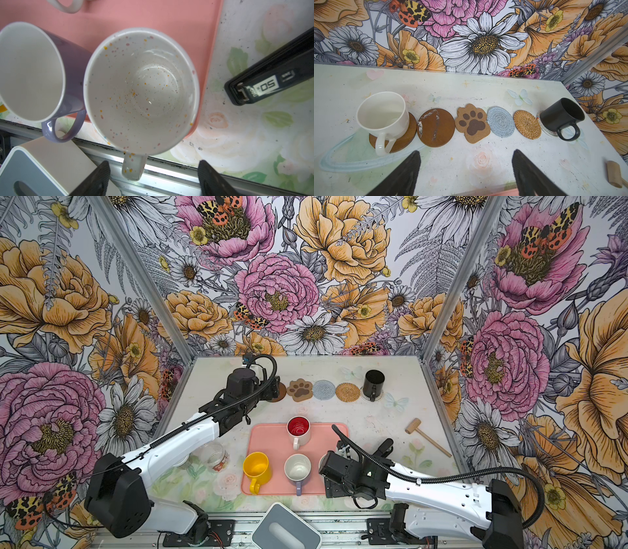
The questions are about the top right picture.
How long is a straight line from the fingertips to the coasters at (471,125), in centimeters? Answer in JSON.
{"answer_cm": 26.8}
